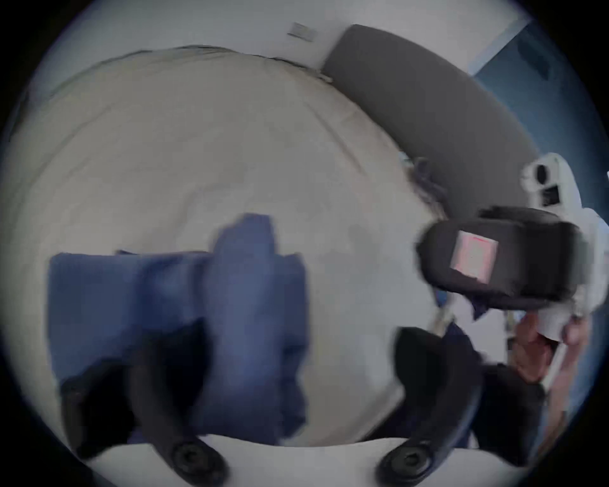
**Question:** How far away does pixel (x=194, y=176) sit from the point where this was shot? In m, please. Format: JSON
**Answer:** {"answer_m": 0.15}

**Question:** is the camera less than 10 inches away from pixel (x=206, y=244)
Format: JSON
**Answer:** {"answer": true}

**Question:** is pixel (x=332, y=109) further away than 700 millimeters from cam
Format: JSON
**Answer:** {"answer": false}

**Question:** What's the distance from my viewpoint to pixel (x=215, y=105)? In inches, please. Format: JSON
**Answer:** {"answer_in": 9}

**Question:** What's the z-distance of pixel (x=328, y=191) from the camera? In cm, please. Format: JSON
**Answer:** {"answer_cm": 24}

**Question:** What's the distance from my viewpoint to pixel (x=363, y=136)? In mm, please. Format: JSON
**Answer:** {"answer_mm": 447}

